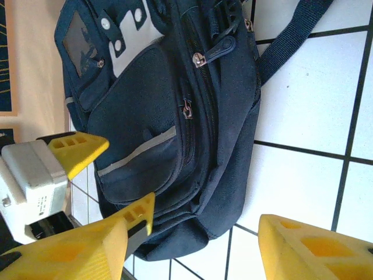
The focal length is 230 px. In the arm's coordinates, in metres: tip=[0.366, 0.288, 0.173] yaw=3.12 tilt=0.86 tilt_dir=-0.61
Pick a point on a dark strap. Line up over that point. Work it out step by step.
Dark strap: at (291, 35)
Spot straight below the gripper: (312, 174)
Error right in the picture ≈ -0.012 m
Error up in the picture ≈ 0.123 m
Picture right, in the arm's axes = (cos(yaw), sin(yaw)) = (cos(3.12), sin(3.12)) = (-1.000, 0.022)
Picture up, in the arm's axes = (-sin(yaw), cos(yaw)) = (-0.022, -1.000)
Move = error right × picture right + error up × picture up = -0.012 × (-1.000, 0.022) + 0.123 × (-0.022, -1.000) = (0.009, -0.123) m
Goal = tip + move = (0.366, 0.288) + (0.009, -0.123) = (0.375, 0.165) m
Distance to move = √(0.009² + (-0.123)²) = 0.123 m
Already lined up (within 0.02 m)? 0.123 ≥ 0.02, so no
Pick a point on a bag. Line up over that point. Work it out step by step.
Bag: at (158, 117)
Spot straight below the gripper: (312, 174)
Error right in the picture ≈ -0.128 m
Error up in the picture ≈ 0.057 m
Picture right, in the arm's axes = (cos(yaw), sin(yaw)) = (cos(3.12), sin(3.12)) = (-1.000, 0.022)
Picture up, in the arm's axes = (-sin(yaw), cos(yaw)) = (-0.022, -1.000)
Move = error right × picture right + error up × picture up = -0.128 × (-1.000, 0.022) + 0.057 × (-0.022, -1.000) = (0.127, -0.060) m
Goal = tip + move = (0.366, 0.288) + (0.127, -0.060) = (0.493, 0.228) m
Distance to move = √(0.127² + (-0.060)²) = 0.140 m
Already lined up (within 0.02 m)? 0.140 ≥ 0.02, so no
